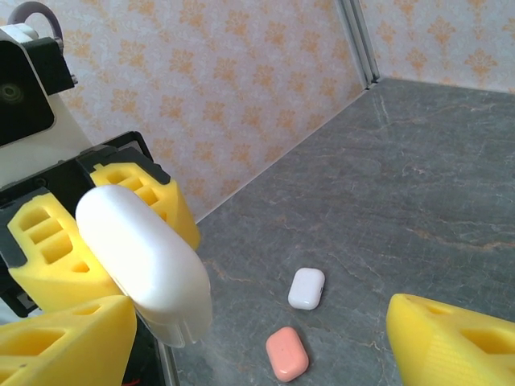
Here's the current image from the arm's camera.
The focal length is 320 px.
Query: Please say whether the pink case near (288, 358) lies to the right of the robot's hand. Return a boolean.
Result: True
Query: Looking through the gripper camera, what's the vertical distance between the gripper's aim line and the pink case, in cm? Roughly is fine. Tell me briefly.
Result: The pink case is 27cm down.
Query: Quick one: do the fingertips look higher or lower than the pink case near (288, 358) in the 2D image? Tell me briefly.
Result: The fingertips are higher in the 2D image.
